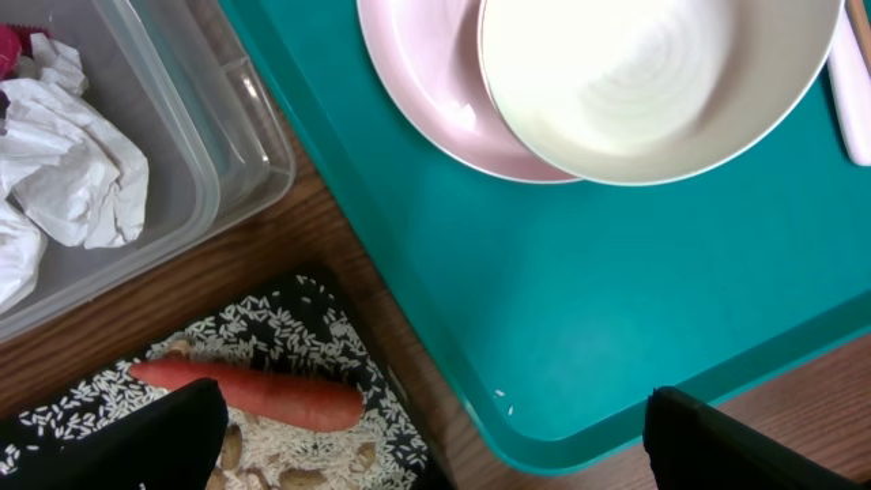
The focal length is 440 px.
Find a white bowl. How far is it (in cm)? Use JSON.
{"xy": [643, 124], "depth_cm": 20.6}
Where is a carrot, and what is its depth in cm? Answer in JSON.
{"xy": [313, 403], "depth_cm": 24.7}
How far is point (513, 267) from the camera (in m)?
0.26
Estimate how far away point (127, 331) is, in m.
0.26
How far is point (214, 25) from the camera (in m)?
0.22
